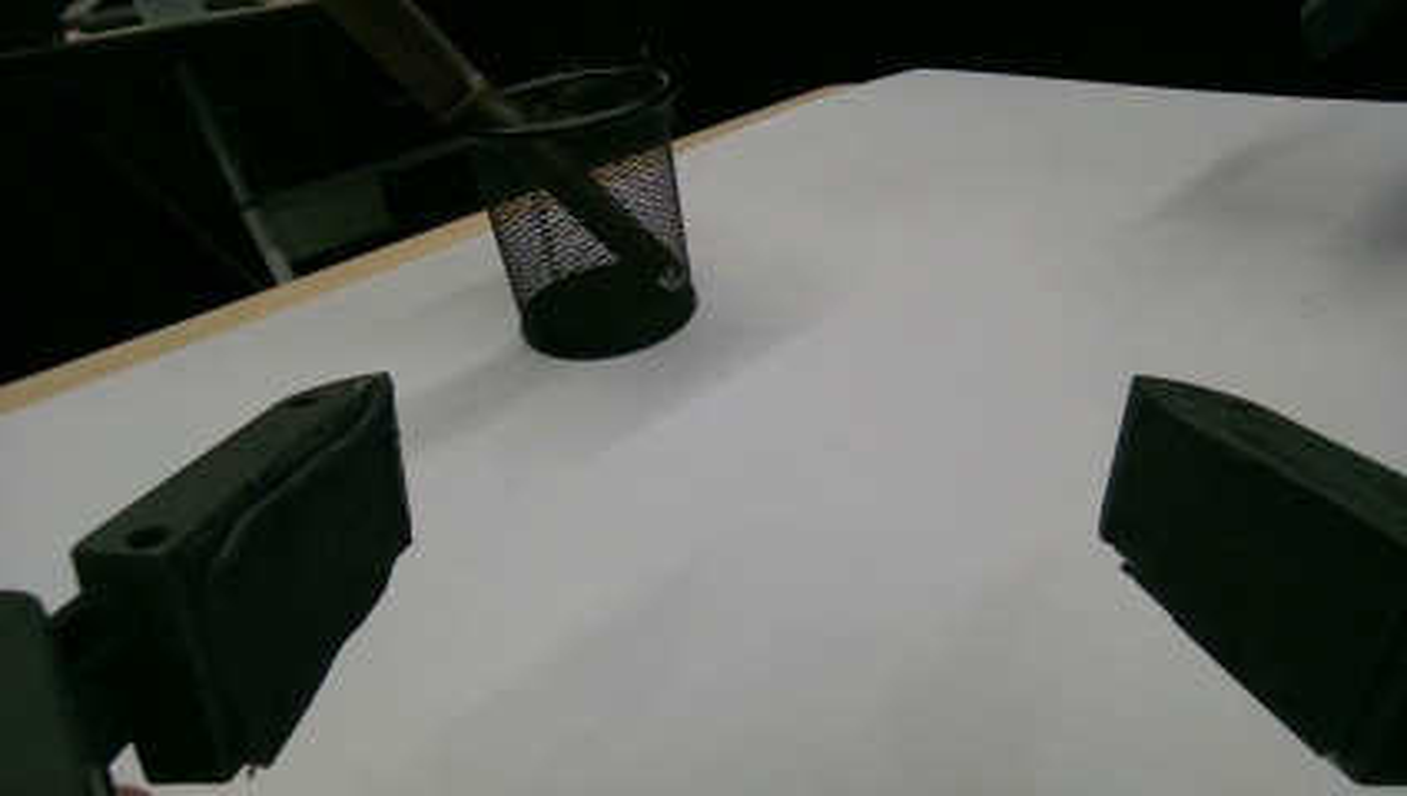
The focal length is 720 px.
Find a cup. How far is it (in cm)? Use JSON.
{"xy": [572, 167], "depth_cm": 26.7}
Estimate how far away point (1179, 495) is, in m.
0.079
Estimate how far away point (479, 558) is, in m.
0.221
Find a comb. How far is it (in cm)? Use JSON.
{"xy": [396, 34], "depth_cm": 24.4}
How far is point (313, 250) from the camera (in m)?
1.515
